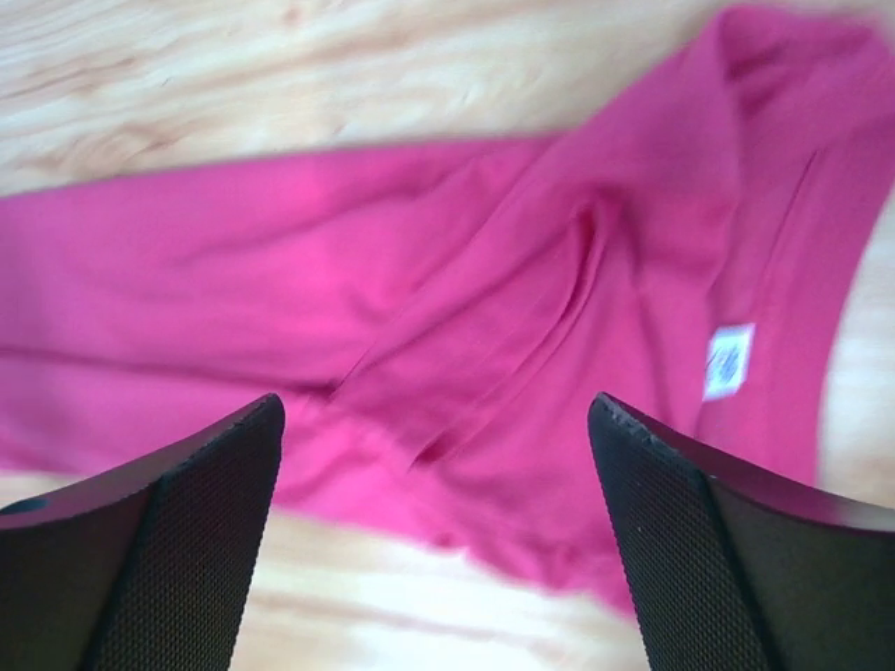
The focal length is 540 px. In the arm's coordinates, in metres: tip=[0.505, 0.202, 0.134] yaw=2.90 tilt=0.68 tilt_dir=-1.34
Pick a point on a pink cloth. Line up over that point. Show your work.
Pink cloth: at (437, 301)
Where the gripper would land: (516, 325)
Gap right in the picture ~ -0.038 m
Gap up in the picture ~ 0.007 m
Picture right, in the arm's axes = (cos(yaw), sin(yaw)) = (cos(2.90), sin(2.90)) = (-0.971, 0.239)
Picture up, in the arm's axes = (-sin(yaw), cos(yaw)) = (-0.239, -0.971)
Move = gap right * picture right + gap up * picture up = -0.038 * (-0.971, 0.239) + 0.007 * (-0.239, -0.971) = (0.035, -0.016) m
Target = tip + move = (0.505, 0.202) + (0.035, -0.016) = (0.540, 0.186) m
Length of the move = sqrt(0.035**2 + (-0.016)**2) = 0.038 m
Lined up already (within 0.02 m)? 0.038 >= 0.02, so no
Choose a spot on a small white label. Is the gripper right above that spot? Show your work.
Small white label: at (732, 343)
Where the gripper would land: (516, 325)
Gap right in the picture ~ 0.086 m
Gap up in the picture ~ -0.003 m
Picture right, in the arm's axes = (cos(yaw), sin(yaw)) = (cos(2.90), sin(2.90)) = (-0.971, 0.239)
Picture up, in the arm's axes = (-sin(yaw), cos(yaw)) = (-0.239, -0.971)
Move = gap right * picture right + gap up * picture up = 0.086 * (-0.971, 0.239) + (-0.003) * (-0.239, -0.971) = (-0.083, 0.023) m
Target = tip + move = (0.505, 0.202) + (-0.083, 0.023) = (0.422, 0.225) m
Length of the move = sqrt((-0.083)**2 + 0.023**2) = 0.086 m
Lined up (within 0.02 m)? 0.086 >= 0.02, so no
